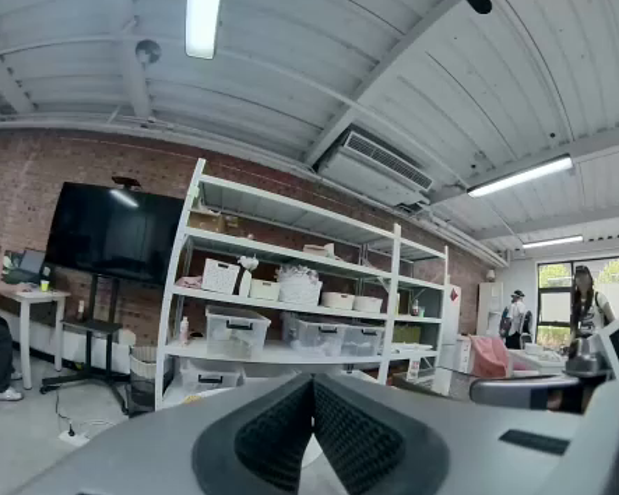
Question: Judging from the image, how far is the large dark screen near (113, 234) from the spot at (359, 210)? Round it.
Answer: 277 cm

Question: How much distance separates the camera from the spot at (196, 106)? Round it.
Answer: 197 cm

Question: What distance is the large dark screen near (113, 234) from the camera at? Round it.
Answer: 130 cm

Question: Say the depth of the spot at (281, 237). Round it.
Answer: 235 cm

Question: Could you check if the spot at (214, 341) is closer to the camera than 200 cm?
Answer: yes

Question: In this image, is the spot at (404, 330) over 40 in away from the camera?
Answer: yes

